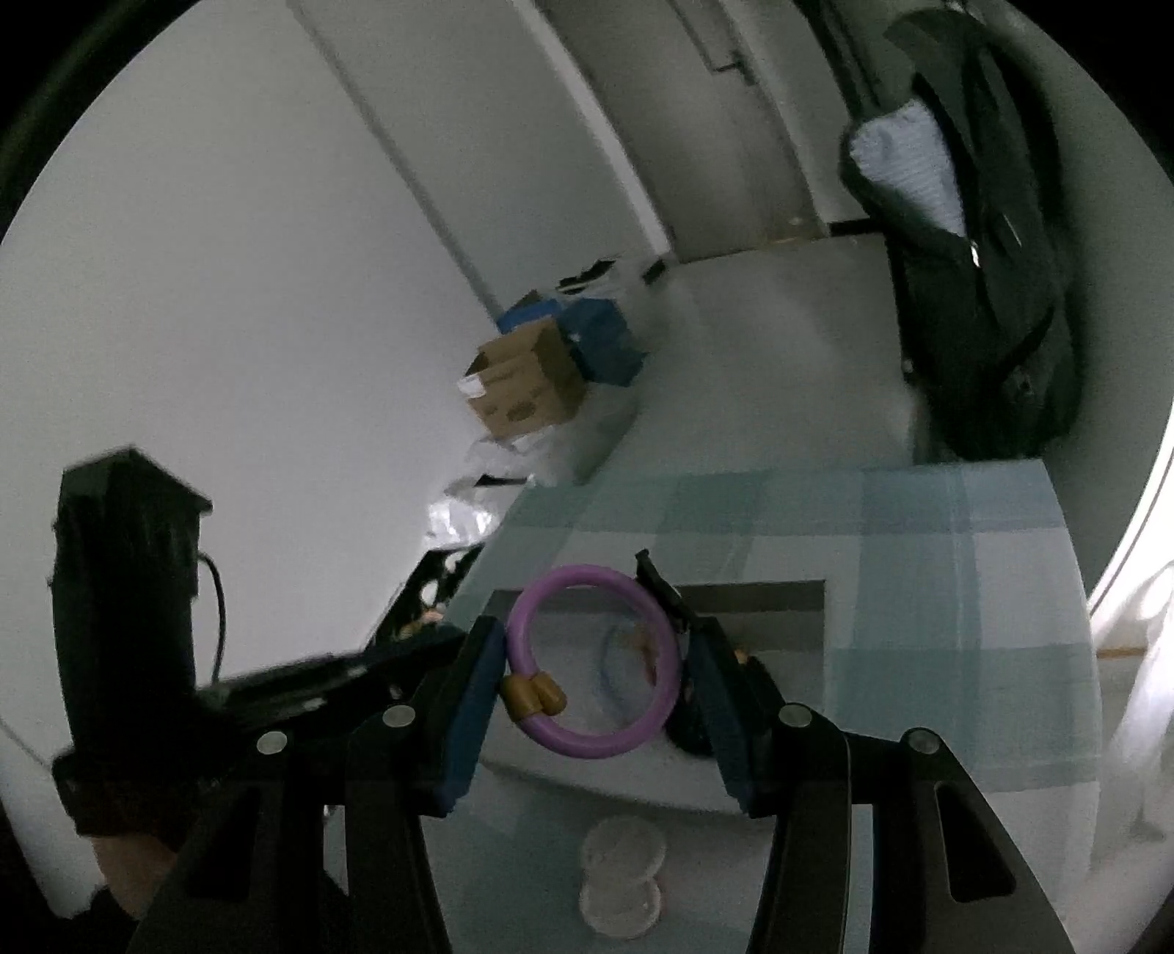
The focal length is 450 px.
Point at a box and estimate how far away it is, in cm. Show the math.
Pixel: (523, 382)
Edges: (472, 408), (571, 359)
Span in the image = √((571 − 472)² + (408 − 359)²) = 110 px
Actual span ≈ 29.3 cm
Depth = focal length × actual span / span in the image = 450 × 29.3 / 110 = 119.9 cm
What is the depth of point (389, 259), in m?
0.978
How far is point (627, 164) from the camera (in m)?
1.867
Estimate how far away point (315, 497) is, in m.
0.885
